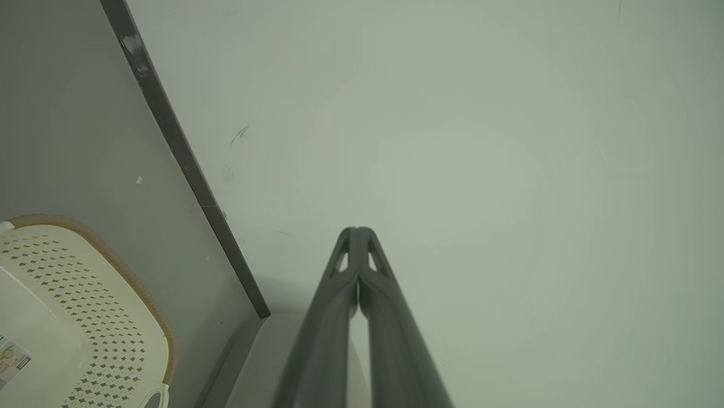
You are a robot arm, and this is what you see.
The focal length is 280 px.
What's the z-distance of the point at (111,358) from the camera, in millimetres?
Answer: Somewhere near 383 millimetres.
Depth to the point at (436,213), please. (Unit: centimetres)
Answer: It's 61.7 centimetres away.
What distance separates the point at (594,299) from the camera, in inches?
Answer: The camera is 26.5 inches from the point at (594,299).
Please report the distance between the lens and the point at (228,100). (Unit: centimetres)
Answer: It's 54.1 centimetres away.
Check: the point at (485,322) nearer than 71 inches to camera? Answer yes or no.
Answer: yes
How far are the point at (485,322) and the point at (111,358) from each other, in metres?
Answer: It's about 0.819 metres.
